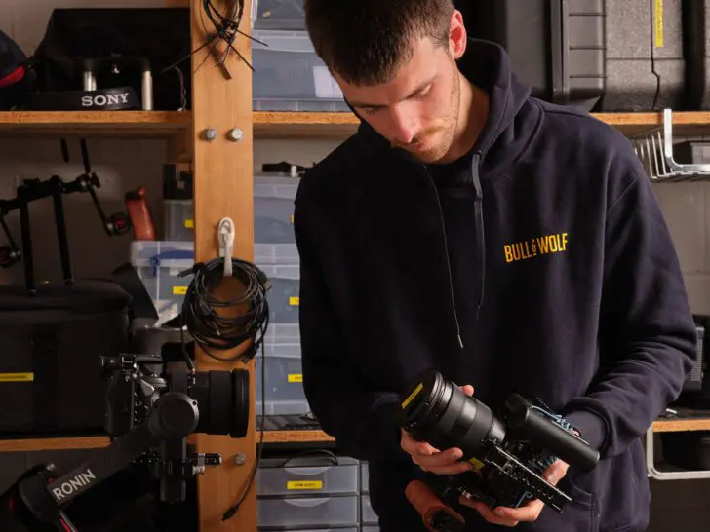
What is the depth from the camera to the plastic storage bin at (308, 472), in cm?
254.9
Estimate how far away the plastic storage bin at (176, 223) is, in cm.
268.4
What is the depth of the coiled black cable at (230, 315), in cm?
226.0
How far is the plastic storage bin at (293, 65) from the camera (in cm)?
244.7
